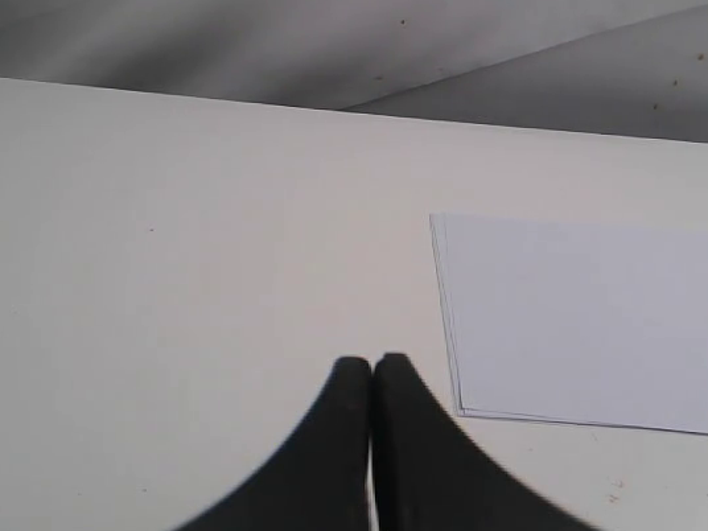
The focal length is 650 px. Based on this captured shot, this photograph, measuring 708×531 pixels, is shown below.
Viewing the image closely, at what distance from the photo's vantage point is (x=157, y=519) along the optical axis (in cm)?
28.9

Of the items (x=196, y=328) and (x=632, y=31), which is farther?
(x=632, y=31)

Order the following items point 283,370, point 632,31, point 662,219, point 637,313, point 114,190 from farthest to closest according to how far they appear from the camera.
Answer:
point 632,31
point 662,219
point 114,190
point 637,313
point 283,370

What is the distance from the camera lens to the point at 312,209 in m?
0.50

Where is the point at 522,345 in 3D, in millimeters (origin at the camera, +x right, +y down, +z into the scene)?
(103, 49, 397)

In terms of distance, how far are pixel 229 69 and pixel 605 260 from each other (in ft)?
1.51

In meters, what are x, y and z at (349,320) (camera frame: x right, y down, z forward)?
(-0.003, 0.034, 0.400)

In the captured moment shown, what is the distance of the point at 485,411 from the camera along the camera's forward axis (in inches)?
13.92

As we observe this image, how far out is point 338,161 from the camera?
56.2 cm

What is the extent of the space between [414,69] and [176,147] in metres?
0.30

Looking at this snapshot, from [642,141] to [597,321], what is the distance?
12.28 inches

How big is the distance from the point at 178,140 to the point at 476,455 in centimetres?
52.5

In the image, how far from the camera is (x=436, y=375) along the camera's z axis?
1.213 ft

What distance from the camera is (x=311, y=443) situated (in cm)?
8.5

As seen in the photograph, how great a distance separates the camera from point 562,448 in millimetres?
341

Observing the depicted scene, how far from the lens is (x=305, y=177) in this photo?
1.750 feet

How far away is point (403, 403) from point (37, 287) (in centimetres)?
36.0

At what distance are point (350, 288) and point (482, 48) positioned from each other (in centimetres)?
40.2

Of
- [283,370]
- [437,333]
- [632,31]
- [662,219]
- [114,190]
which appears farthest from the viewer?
[632,31]

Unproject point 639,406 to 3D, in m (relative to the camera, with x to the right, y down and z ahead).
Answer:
(0.160, 0.079, 0.366)

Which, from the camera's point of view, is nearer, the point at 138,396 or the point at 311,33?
the point at 138,396

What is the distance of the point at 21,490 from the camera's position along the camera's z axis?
0.29 m
